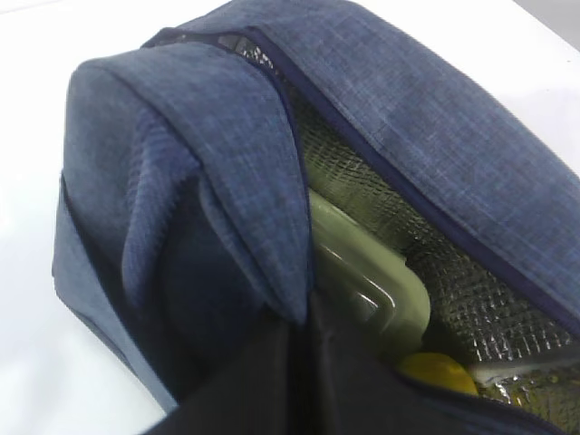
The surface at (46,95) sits 27.1 centimetres from the camera.
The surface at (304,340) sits 9.5 centimetres from the camera.
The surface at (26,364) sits 19.6 centimetres from the camera.
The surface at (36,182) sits 24.0 centimetres from the camera.
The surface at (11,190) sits 23.4 centimetres from the camera.
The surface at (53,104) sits 26.9 centimetres from the camera.
